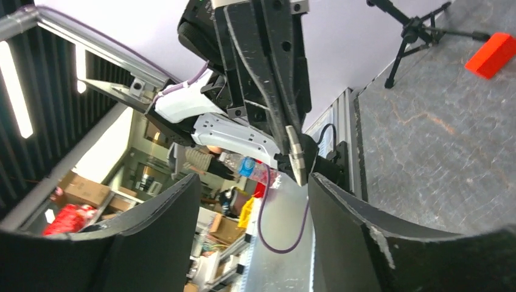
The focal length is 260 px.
how far from the orange block @ x=495, y=54 are the gripper tips right now
[1] 541 mm
[2] 383 mm
[2] 383 mm
